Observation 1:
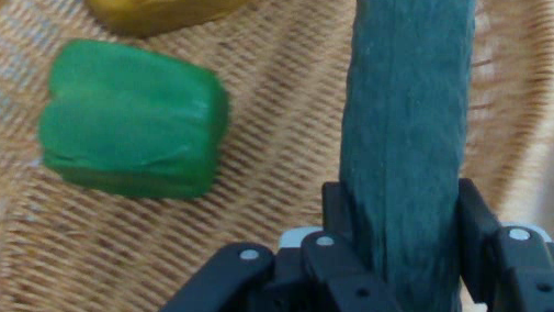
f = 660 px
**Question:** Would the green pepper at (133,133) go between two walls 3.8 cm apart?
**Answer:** no

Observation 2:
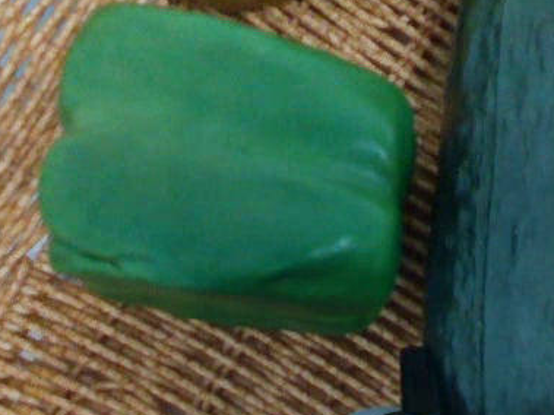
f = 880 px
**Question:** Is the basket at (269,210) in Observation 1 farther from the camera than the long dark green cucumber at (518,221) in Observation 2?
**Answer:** yes

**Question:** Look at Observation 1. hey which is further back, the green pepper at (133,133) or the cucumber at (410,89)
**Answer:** the green pepper

